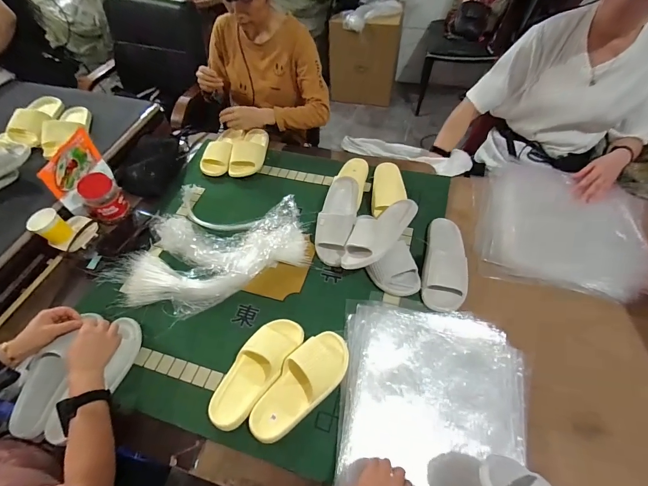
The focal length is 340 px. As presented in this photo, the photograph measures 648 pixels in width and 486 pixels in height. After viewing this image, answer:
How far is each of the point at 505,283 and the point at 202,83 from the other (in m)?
1.046

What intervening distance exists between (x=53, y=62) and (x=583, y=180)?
2.093 meters

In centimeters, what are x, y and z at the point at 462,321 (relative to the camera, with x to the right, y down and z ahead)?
(30.7, 17.5, 75.2)

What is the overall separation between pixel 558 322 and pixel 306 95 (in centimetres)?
97.5

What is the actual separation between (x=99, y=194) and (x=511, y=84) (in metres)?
1.237

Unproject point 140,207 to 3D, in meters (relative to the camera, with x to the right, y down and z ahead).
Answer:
(-0.580, -0.111, 1.058)

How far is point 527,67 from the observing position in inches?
39.28

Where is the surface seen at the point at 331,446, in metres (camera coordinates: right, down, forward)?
(0.014, 0.384, 0.623)

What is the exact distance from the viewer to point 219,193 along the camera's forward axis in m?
1.077

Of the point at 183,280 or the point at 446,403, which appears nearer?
the point at 446,403

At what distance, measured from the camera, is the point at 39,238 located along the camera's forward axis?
0.860 meters

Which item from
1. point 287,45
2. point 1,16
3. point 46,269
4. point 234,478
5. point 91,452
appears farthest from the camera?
point 1,16

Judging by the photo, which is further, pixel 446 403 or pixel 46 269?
pixel 46 269

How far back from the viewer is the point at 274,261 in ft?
2.769

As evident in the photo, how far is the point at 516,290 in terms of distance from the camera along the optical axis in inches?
31.17

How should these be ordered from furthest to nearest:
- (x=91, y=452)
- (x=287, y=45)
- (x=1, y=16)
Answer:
1. (x=1, y=16)
2. (x=287, y=45)
3. (x=91, y=452)

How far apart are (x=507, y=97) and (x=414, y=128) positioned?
3.699 feet

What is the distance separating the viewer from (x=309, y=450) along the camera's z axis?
62.9 centimetres

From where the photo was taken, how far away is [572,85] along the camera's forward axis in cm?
98.1

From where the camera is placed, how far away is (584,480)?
624 mm

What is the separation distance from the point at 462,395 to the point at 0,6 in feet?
6.467

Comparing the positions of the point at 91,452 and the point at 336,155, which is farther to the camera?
the point at 336,155

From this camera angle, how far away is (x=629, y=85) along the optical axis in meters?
0.917
